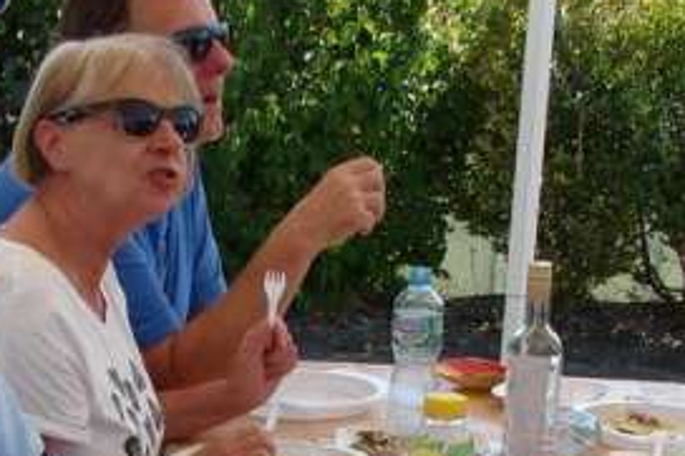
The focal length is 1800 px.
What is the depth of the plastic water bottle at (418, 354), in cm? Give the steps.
Edges: (418, 265), (407, 439)
Physical span ~ 32.8 cm
Apparent span = sqrt((418 - 407)**2 + (439 - 265)**2) = 174 px
Depth = focal length * physical span / apparent span = 1800 * 32.8 / 174 = 339.3 cm
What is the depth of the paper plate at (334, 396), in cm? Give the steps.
Edges: (272, 395), (383, 398)
Physical span ~ 22.0 cm
Apparent span = sqrt((383 - 272)**2 + (398 - 395)**2) = 111 px
Depth = focal length * physical span / apparent span = 1800 * 22.0 / 111 = 356.8 cm
